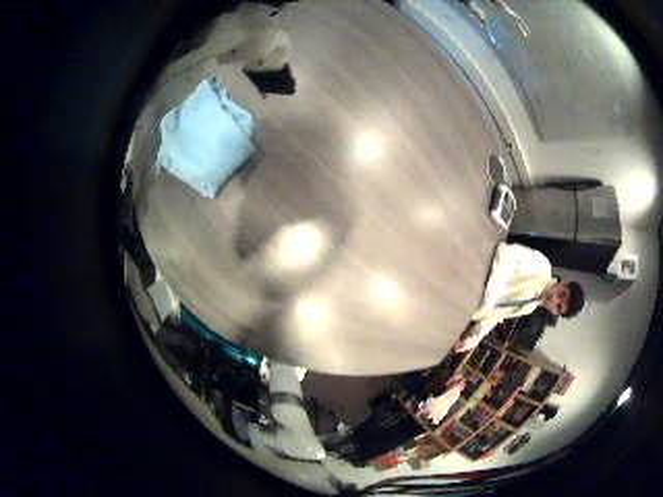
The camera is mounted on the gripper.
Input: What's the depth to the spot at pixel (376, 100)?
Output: 0.327 meters
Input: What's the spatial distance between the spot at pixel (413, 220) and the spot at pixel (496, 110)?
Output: 1.794 meters
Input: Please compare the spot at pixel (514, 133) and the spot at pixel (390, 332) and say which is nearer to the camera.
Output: The spot at pixel (390, 332)
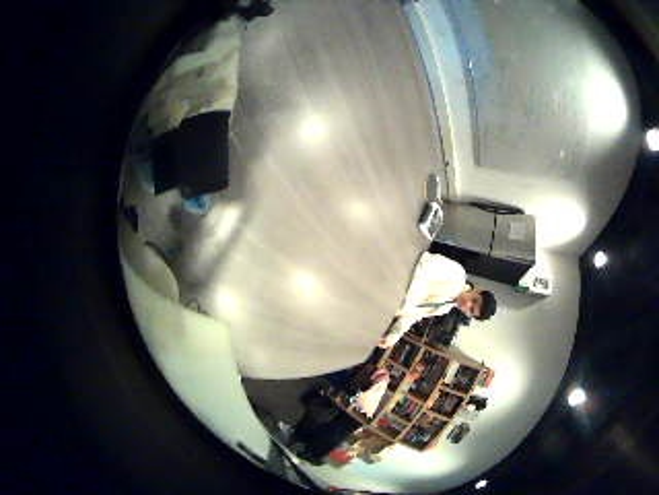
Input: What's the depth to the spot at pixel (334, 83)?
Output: 0.258 meters
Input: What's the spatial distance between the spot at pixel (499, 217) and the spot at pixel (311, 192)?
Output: 2.230 meters
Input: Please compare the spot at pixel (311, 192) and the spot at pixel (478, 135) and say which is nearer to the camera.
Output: The spot at pixel (311, 192)
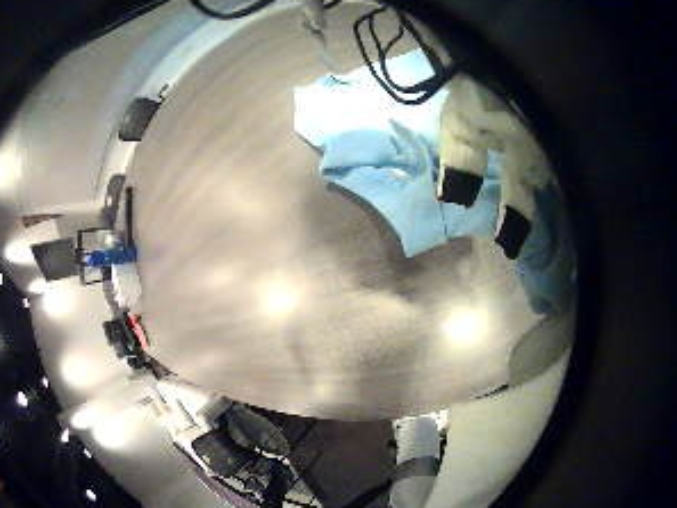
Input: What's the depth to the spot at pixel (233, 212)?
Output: 0.272 meters
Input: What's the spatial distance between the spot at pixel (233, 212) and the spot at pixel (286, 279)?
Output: 0.161 meters
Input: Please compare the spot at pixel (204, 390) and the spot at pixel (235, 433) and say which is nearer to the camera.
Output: The spot at pixel (235, 433)
